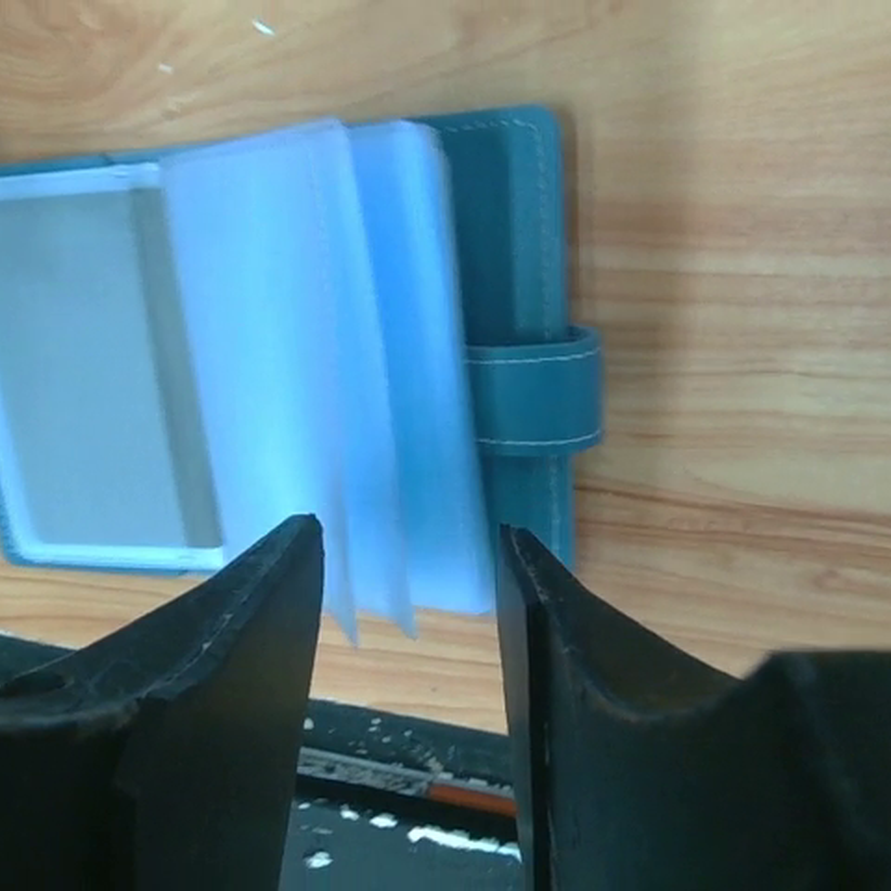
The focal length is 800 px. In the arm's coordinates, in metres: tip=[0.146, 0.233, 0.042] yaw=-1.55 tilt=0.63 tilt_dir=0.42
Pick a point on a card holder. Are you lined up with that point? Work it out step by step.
Card holder: pixel (262, 338)
Going straight down, the gripper lands at: (419, 519)
Error right in the image ~ -0.031 m
Error up in the image ~ 0.035 m
Image right, in the arm's axes = (cos(yaw), sin(yaw)) = (cos(-1.55), sin(-1.55)) = (0.021, -1.000)
Image up, in the arm's axes = (-sin(yaw), cos(yaw)) = (1.000, 0.021)
Move = error right * image right + error up * image up = -0.031 * (0.021, -1.000) + 0.035 * (1.000, 0.021) = (0.034, 0.032) m
Target = tip + move = (0.146, 0.233) + (0.034, 0.032) = (0.180, 0.265) m
Length of the move = sqrt(0.034**2 + 0.032**2) = 0.047 m
Lined up (within 0.02 m)? 0.047 >= 0.02, so no
